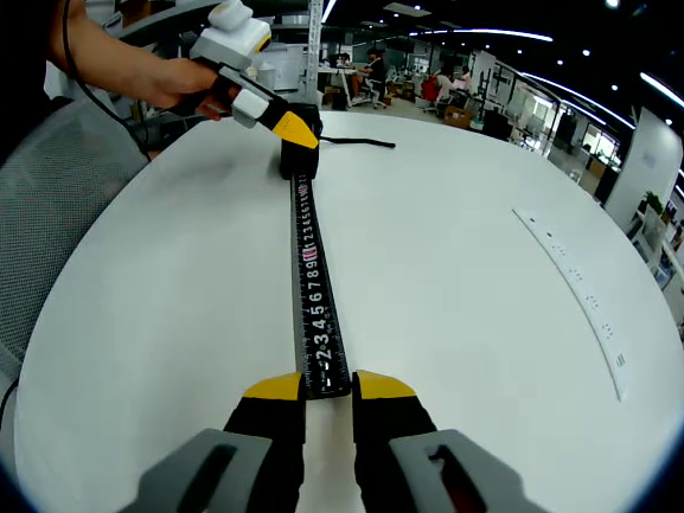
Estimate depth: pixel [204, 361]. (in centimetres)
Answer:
The camera is 12.4 cm from pixel [204, 361].
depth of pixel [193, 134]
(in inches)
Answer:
16.8 in or so.
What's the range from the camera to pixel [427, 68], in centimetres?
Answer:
Estimated at 446.6 cm.
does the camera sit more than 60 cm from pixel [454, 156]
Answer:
No
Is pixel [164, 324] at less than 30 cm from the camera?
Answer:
Yes
